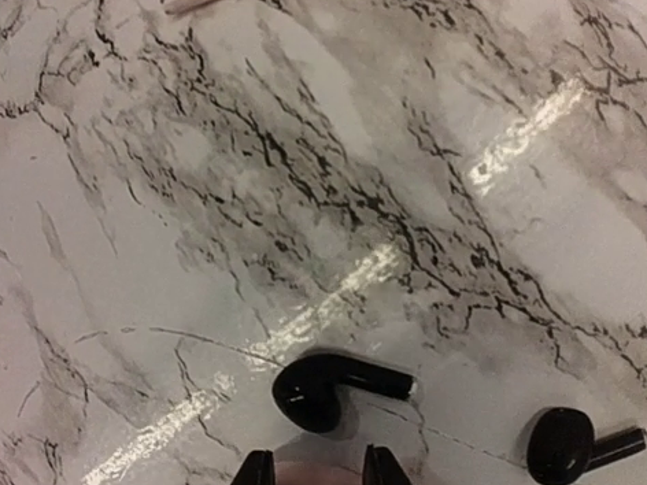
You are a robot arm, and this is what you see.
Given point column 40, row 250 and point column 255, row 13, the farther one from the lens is point column 40, row 250.
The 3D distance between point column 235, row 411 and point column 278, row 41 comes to 93 mm.
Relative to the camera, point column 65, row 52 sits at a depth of 123 mm.
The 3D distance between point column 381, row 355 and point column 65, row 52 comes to 127 mm.
